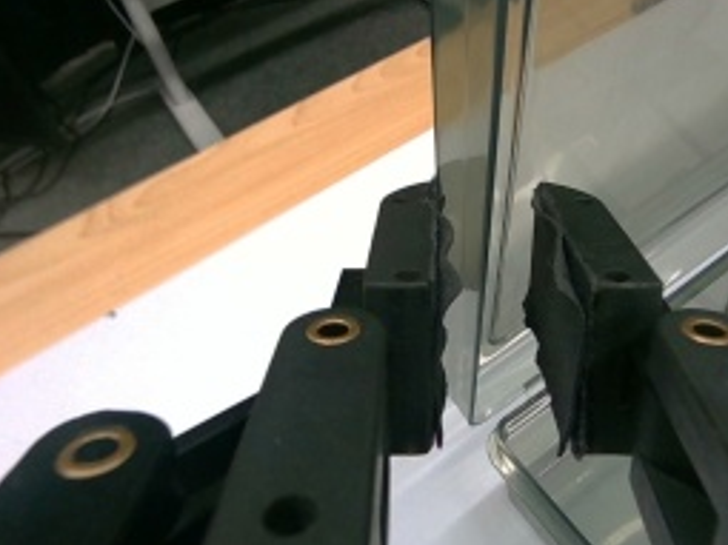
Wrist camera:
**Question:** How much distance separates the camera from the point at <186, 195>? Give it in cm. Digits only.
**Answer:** 33.0

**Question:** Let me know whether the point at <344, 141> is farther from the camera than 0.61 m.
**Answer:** Nope.

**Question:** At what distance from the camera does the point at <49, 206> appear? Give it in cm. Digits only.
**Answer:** 147.5

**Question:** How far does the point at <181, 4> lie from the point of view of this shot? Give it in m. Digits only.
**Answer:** 1.851

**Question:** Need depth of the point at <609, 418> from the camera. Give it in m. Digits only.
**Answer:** 0.084

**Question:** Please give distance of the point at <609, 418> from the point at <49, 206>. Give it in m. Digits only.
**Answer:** 1.577

